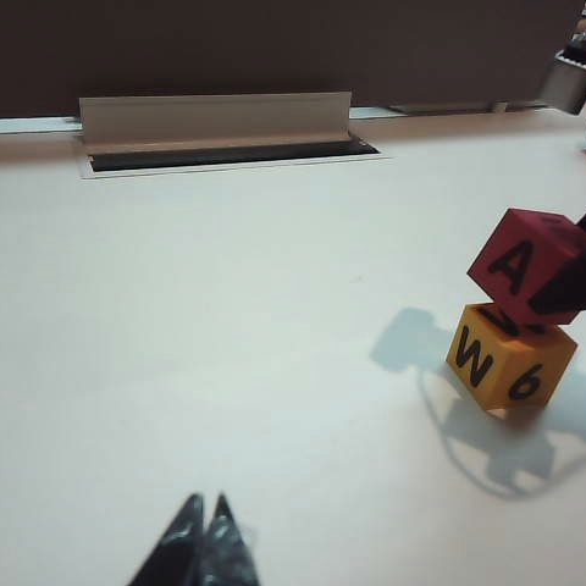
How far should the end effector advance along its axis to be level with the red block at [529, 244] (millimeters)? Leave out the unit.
229
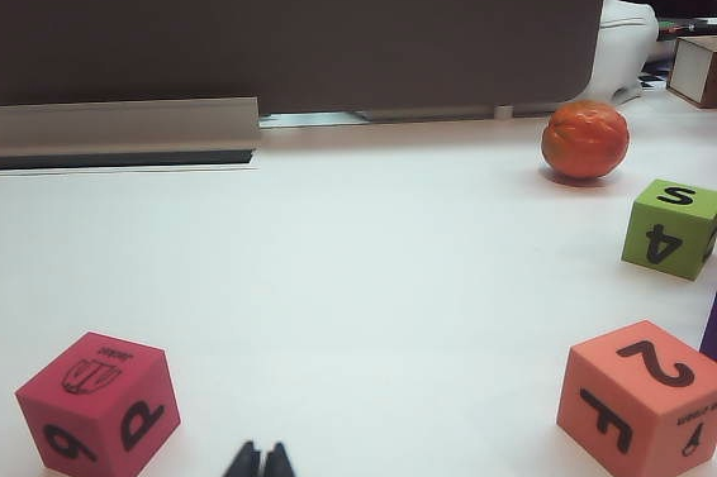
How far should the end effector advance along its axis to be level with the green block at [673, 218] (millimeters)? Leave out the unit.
294
